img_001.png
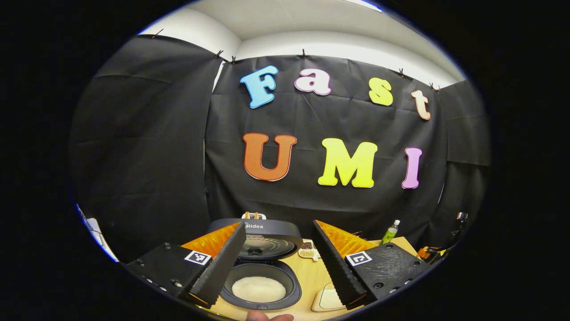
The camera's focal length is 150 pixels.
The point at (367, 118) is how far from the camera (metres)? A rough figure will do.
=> 0.67
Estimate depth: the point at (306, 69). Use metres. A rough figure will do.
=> 0.71
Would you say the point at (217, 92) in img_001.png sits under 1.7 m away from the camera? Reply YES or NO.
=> YES
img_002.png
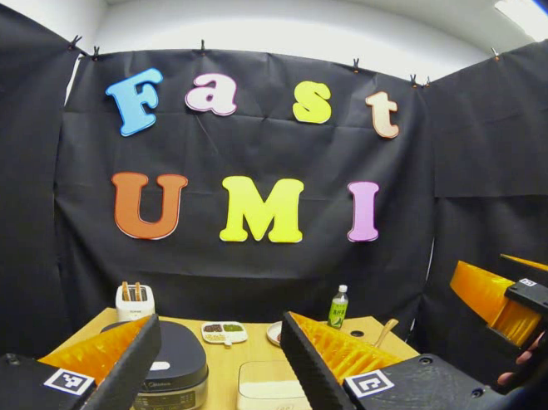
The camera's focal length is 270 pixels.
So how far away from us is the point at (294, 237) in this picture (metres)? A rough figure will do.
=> 1.07
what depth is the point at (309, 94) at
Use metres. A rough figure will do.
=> 1.09
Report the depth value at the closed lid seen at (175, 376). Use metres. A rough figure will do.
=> 0.31
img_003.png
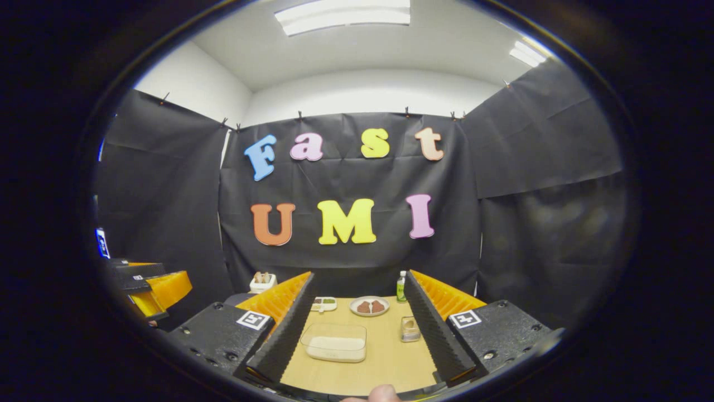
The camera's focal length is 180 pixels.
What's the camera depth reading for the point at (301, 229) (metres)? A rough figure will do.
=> 1.08
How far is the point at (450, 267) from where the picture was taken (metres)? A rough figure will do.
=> 1.03
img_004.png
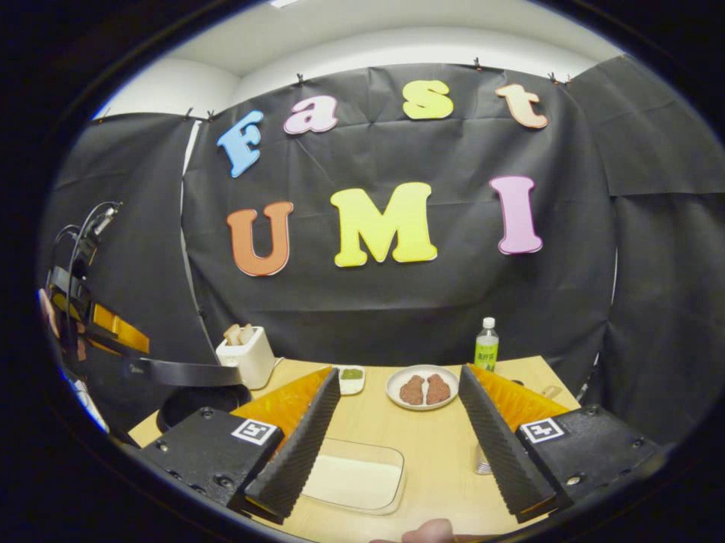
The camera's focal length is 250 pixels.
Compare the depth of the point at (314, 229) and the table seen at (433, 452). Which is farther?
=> point at (314, 229)
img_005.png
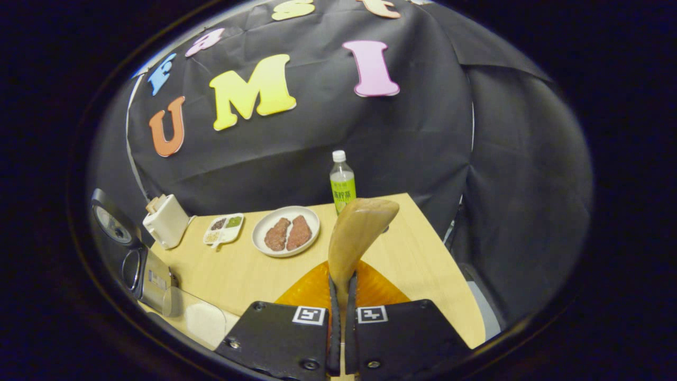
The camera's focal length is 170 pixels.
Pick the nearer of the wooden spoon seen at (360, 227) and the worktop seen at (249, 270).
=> wooden spoon
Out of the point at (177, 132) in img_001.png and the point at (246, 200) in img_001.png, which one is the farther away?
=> point at (246, 200) in img_001.png
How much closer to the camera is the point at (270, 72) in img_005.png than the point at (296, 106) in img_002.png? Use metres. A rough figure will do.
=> 0.64
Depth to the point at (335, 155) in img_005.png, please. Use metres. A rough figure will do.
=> 0.40
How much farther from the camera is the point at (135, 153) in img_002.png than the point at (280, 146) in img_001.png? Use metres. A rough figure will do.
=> 0.16
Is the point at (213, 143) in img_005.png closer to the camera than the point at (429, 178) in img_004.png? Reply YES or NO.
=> YES
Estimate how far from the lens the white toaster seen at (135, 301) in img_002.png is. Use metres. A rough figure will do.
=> 0.63
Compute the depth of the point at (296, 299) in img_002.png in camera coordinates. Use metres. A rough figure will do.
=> 1.05
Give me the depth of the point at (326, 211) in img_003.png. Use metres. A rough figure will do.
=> 1.11
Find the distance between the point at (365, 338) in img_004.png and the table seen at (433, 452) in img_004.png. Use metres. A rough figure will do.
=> 0.54
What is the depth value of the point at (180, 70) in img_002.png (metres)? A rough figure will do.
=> 0.97
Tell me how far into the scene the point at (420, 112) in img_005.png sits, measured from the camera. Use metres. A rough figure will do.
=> 0.54
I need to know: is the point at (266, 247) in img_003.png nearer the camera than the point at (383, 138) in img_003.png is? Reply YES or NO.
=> YES
